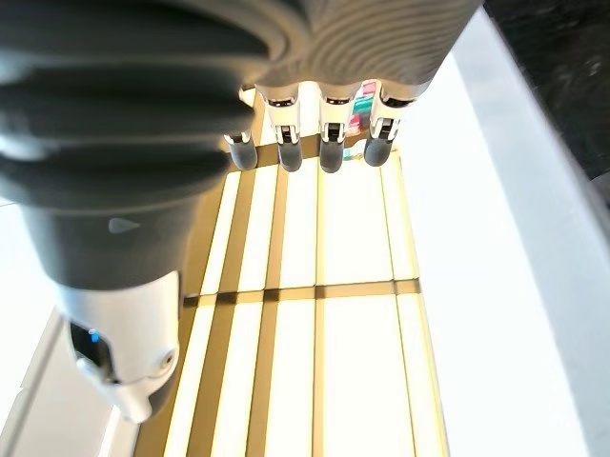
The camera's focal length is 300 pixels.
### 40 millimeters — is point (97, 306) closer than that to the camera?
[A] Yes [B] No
B

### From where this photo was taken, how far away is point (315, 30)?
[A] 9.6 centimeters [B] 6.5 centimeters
B

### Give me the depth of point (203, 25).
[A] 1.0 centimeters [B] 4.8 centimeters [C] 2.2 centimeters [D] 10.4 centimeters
B

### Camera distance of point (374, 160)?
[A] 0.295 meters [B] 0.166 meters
B

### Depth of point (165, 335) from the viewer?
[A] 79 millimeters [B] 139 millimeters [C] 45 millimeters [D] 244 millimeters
A

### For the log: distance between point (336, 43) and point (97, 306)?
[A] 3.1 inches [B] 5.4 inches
A

